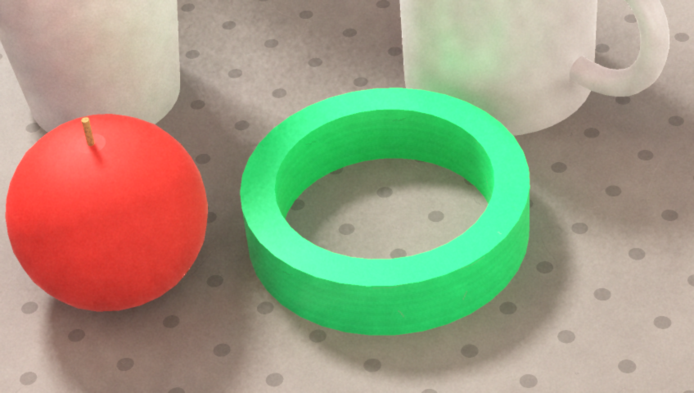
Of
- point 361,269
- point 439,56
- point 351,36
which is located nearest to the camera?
point 361,269

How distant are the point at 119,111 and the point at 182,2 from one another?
9.0cm

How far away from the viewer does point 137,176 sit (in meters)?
0.514

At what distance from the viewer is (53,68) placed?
586 millimetres

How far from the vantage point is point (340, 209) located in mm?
579

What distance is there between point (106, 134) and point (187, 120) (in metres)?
0.100

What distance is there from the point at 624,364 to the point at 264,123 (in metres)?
0.178

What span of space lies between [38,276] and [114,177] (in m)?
0.043

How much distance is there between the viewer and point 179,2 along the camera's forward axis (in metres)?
0.678

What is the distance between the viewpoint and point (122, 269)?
0.514 m

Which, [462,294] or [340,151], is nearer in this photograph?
[462,294]

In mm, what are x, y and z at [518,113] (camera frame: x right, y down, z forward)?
(64, -31, 594)

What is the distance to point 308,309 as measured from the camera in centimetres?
53.7

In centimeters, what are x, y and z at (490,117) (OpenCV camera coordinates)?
(5.1, -2.8, 57.3)

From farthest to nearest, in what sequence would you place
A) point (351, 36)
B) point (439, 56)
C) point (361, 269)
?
point (351, 36)
point (439, 56)
point (361, 269)

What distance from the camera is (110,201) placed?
1.668 feet

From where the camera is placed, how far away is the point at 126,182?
0.512 meters

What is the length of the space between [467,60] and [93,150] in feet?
0.473

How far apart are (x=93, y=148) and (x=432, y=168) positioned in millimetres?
135

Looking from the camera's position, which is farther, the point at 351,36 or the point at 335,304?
the point at 351,36

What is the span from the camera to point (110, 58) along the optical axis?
1.917ft

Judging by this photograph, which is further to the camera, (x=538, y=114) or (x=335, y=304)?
(x=538, y=114)

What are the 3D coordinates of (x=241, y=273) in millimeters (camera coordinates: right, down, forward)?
(-37, 27, 559)
